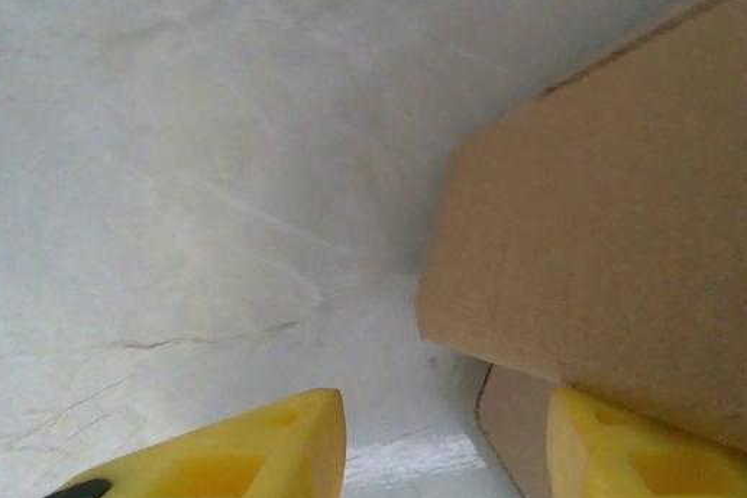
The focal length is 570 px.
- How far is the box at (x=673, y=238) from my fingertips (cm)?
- 4.6cm
